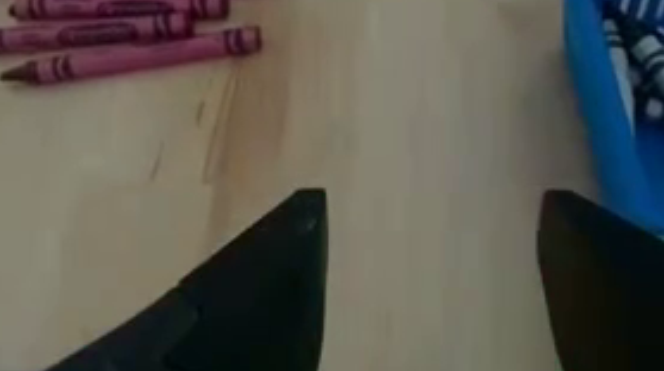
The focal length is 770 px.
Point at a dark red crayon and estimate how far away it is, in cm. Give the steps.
Pixel: (239, 41)
Edges: (3, 78), (260, 38)
Size in the image = sqrt((260 - 3)**2 + (78 - 38)**2) = 260 px
Physical size ~ 9.1 cm
Depth = focal length * physical size / size in the image = 770 * 9.1 / 260 = 26.9 cm
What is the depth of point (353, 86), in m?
0.270
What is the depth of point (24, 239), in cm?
23.8
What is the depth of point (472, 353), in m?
0.218
